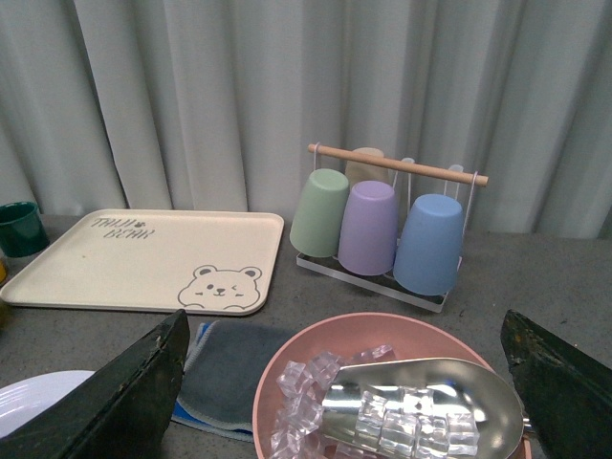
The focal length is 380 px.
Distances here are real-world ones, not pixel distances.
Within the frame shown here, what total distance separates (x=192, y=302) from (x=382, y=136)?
15.68 inches

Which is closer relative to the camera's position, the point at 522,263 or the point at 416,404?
the point at 416,404

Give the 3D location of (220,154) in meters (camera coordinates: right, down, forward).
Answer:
(-0.148, -0.137, 0.654)

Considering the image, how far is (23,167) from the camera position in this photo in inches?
27.82

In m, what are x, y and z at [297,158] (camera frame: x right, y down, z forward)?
(-0.014, -0.129, 0.650)

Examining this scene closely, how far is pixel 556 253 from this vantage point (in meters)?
0.647

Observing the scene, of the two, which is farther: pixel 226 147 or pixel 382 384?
pixel 226 147

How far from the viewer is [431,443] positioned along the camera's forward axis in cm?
28.1

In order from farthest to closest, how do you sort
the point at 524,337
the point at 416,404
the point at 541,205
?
the point at 541,205 → the point at 416,404 → the point at 524,337

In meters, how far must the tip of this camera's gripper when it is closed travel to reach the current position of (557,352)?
0.050

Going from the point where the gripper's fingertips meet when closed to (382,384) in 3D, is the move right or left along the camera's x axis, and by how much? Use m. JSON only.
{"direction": "right", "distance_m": 0.054}

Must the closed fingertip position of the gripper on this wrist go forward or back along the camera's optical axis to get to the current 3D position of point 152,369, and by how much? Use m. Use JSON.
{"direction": "back", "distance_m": 0.021}

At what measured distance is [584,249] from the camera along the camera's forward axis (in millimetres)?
663

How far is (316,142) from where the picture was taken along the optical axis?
2.071 feet

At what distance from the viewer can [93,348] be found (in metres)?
0.465

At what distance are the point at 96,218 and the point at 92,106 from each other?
0.702 feet

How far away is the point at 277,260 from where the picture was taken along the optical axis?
0.628 m

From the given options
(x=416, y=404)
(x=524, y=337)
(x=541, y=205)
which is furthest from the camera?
(x=541, y=205)

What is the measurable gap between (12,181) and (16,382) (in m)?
0.482

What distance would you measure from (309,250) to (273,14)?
1.108 feet

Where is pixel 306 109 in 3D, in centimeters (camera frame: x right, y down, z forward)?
(0.0, -19.6, 59.8)

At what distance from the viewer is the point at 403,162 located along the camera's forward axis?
501 millimetres

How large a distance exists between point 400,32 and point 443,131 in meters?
0.185

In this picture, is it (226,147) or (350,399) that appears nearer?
(350,399)

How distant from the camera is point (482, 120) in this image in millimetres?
612

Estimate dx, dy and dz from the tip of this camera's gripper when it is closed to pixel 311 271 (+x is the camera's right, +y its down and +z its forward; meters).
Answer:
(0.000, 0.036, 0.499)

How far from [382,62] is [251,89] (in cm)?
20.9
